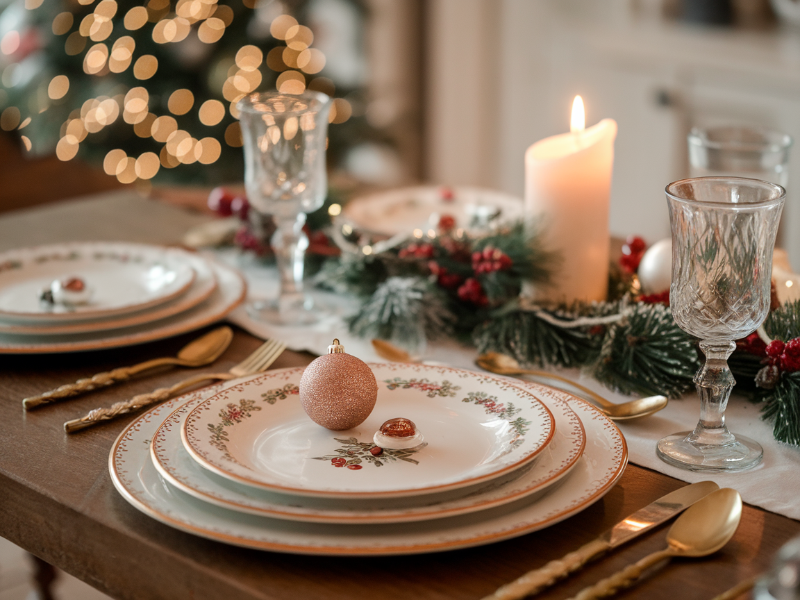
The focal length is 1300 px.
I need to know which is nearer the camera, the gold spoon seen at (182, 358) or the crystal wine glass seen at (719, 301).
crystal wine glass
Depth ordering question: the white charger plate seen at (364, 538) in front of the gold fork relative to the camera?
Yes.
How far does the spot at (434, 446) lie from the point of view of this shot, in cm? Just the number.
78.9
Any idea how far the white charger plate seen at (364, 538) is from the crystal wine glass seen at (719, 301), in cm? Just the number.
26.2
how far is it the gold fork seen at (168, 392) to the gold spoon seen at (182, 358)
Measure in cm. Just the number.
7.1
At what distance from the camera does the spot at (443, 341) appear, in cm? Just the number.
103.1
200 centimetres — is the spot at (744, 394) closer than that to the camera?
Yes.
